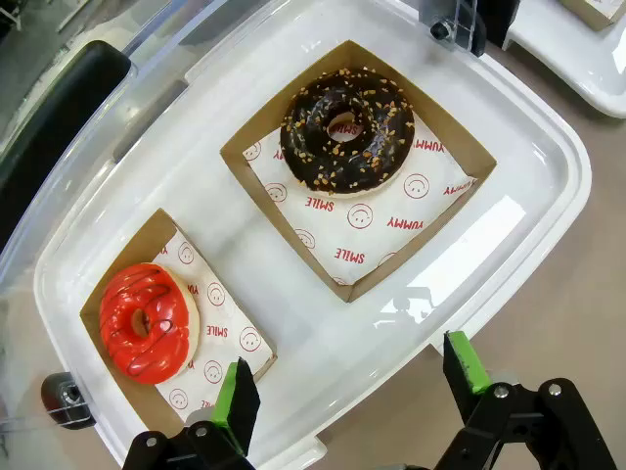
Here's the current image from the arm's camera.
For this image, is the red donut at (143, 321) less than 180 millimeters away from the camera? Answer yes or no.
No.
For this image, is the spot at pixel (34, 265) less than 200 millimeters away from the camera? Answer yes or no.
No.
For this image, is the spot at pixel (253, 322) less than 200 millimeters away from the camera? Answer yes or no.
No.
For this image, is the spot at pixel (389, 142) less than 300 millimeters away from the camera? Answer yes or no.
Yes.
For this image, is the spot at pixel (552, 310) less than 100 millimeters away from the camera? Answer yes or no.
No.
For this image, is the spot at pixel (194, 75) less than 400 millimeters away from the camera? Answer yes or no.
Yes.
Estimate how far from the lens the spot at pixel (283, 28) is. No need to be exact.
Around 269 millimeters.
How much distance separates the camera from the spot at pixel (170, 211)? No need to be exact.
Around 276 millimeters.
